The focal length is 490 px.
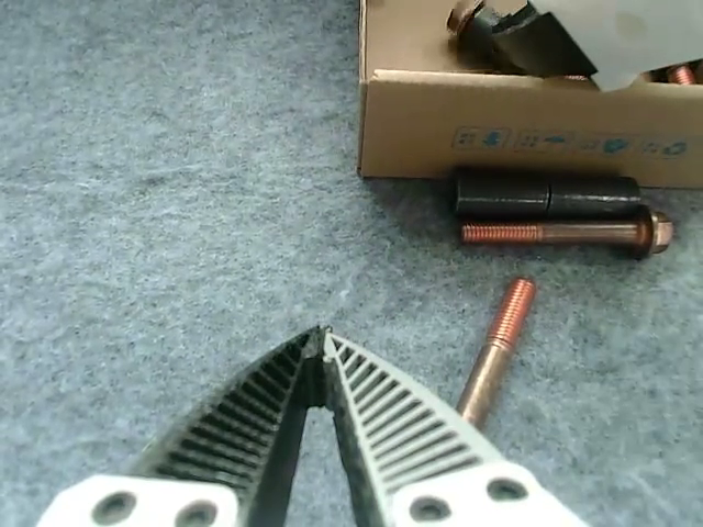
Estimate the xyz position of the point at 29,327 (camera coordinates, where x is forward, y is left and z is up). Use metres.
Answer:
(0.173, 0.112, -0.022)

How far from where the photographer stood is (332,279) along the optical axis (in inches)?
7.19

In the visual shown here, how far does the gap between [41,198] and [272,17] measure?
0.13 metres

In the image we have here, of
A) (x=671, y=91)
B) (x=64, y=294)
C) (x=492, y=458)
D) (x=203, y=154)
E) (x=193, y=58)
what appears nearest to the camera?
(x=492, y=458)

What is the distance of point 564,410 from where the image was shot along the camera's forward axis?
165 mm

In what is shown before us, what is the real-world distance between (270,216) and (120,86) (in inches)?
3.77

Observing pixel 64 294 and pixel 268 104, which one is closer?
pixel 64 294

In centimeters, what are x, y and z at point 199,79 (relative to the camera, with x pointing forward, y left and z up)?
(22.1, 6.8, 8.2)

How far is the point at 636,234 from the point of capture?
18.1cm

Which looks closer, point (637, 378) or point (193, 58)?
point (637, 378)

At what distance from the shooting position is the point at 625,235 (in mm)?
182

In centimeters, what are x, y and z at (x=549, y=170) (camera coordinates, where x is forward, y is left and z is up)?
(18.9, -7.5, 3.6)

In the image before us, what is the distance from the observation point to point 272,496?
0.09 m

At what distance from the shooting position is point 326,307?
0.18 metres

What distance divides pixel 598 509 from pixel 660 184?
12.6 cm

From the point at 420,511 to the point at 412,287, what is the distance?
0.370 feet

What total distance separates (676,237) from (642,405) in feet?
0.23

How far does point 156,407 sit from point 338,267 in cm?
7.8

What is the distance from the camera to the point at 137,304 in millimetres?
177

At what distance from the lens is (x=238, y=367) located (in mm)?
169

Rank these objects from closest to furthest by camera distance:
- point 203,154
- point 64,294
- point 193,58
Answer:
point 64,294 → point 203,154 → point 193,58

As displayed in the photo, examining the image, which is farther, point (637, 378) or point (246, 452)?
point (637, 378)

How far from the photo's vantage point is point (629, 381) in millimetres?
170
